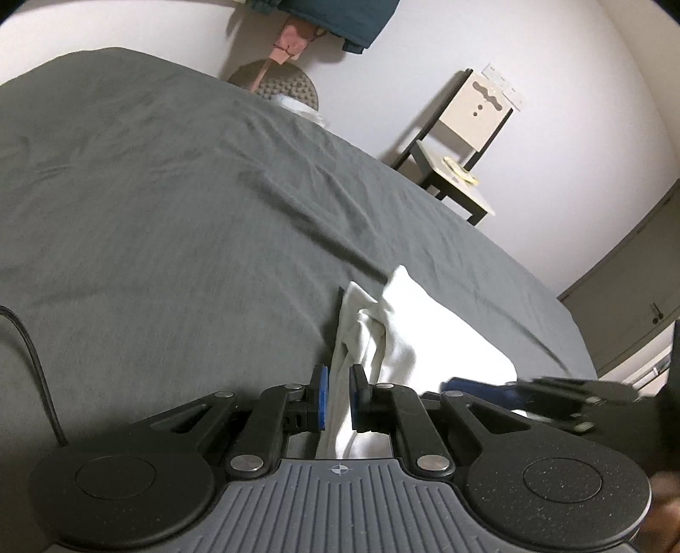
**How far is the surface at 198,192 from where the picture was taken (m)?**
Depth: 0.247 m.

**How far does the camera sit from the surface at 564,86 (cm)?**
About 115.6 cm from the camera.

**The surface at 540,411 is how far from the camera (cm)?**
It's 18.2 cm away.

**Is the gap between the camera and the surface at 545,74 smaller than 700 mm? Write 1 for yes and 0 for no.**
0

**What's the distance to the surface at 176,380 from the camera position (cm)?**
The depth is 15.4 cm.

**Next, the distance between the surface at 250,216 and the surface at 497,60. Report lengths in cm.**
That's roughly 168.8 cm.

